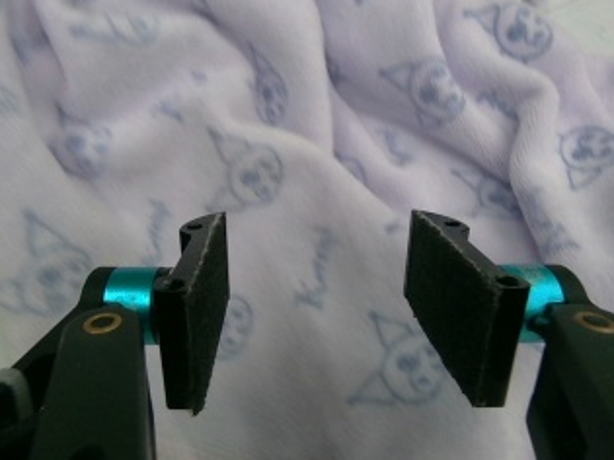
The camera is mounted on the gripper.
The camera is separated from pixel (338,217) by 0.132 m.
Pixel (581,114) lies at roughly 0.171 m from the camera.
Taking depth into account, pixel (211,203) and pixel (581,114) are 0.145 m apart.
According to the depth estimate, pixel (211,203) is 0.147 m from the camera.
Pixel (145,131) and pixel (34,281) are 0.066 m apart.
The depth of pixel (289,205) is 0.138 m.
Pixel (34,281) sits 0.123 m from the camera.
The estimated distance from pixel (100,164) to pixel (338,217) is 0.088 m.
